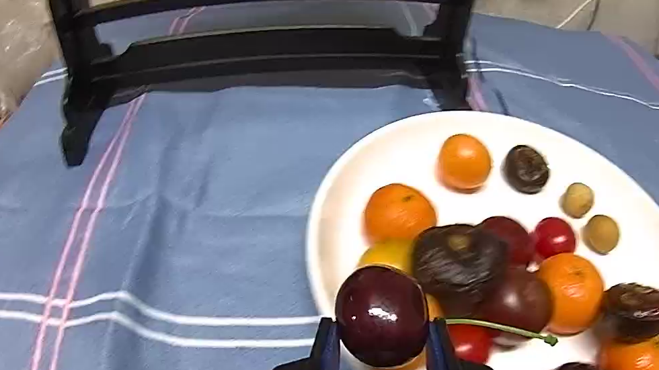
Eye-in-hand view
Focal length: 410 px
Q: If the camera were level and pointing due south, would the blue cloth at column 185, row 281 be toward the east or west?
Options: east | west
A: east
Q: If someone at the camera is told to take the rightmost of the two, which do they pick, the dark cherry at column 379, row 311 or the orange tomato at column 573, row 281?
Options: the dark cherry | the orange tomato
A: the orange tomato
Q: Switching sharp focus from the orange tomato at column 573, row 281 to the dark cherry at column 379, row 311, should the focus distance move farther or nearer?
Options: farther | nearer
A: nearer
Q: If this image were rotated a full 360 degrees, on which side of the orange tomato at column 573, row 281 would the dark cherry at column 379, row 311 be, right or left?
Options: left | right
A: left
